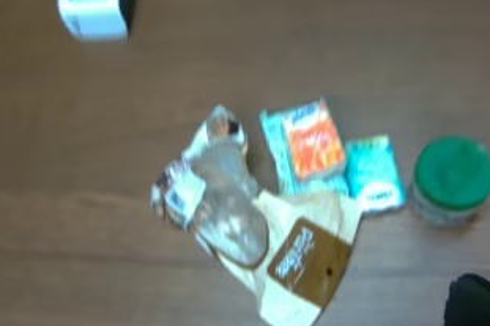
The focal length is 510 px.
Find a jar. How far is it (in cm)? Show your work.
Pixel: (456, 170)
Edges: (447, 224), (462, 135)
Span in the image = √((462 − 447)² + (224 − 135)²) = 90 px
Physical span ≈ 8.3 cm
Distance from the camera = focal length × physical span ÷ span in the image = 510 × 8.3 ÷ 90 = 47.0 cm
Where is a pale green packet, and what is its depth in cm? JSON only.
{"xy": [323, 183], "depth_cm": 52.2}
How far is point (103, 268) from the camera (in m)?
0.586
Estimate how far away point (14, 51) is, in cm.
76.0
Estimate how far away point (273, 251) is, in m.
0.494
